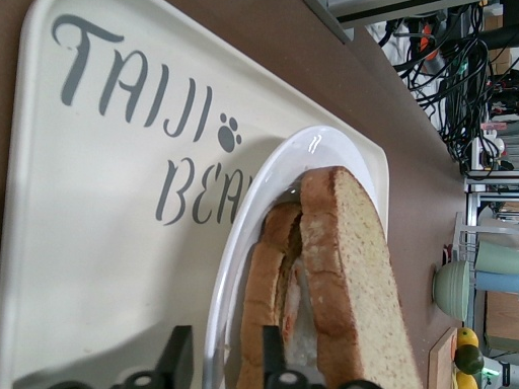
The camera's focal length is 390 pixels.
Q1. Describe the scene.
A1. A sandwich made with sliced bread sits on a white plate, which rests on a cream tray with grey lettering and a paw print. The tray is on a brown surface, with black gripper fingers at the bottom edge of the view. In the background there are tangled black cables, a green bowl and some yellow and green fruit.

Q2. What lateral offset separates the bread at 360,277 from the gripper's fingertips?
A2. 6.5 centimetres to the right

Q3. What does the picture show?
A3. The picture shows a sandwich on a white plate on a cream tray, seen from a camera near a gripper.

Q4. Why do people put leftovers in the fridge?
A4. The cold slows the growth of bacteria, so the food keeps longer.

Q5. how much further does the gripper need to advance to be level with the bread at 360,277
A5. 3.3 centimetres

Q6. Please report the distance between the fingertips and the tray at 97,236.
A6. 7.1 centimetres

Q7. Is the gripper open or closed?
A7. It is open.

